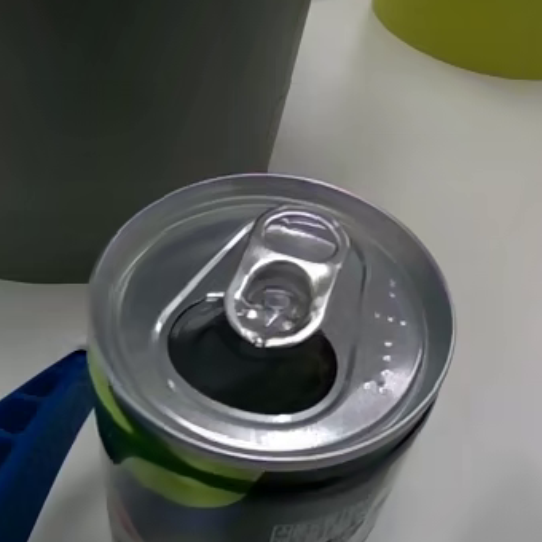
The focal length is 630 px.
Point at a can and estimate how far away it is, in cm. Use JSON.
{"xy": [255, 389], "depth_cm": 8.3}
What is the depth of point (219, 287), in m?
0.092
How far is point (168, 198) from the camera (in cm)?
10.3
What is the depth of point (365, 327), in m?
0.090
